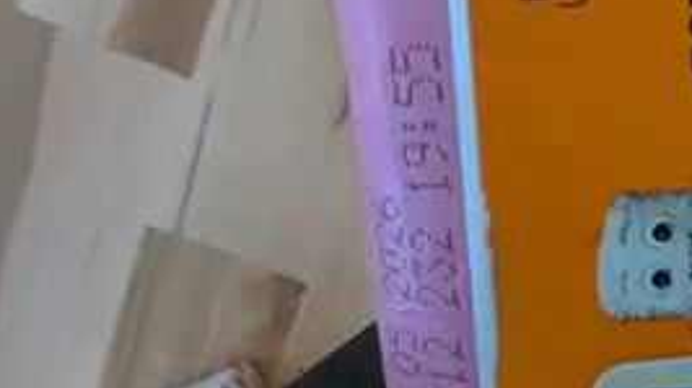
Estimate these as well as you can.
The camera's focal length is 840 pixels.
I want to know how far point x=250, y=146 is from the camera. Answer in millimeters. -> The distance from the camera to point x=250, y=146 is 216 millimeters.
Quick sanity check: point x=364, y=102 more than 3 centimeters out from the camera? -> yes
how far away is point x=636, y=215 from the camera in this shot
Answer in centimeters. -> Relative to the camera, point x=636, y=215 sits at a depth of 6.0 centimeters.
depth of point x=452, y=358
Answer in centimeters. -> Point x=452, y=358 appears at a camera distance of 6.7 centimeters.
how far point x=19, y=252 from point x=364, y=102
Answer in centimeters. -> In the real scene, point x=19, y=252 and point x=364, y=102 are separated by 19.3 centimeters, point to point.
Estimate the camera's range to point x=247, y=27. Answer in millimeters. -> From where the picture was taken, point x=247, y=27 is about 208 millimeters away.
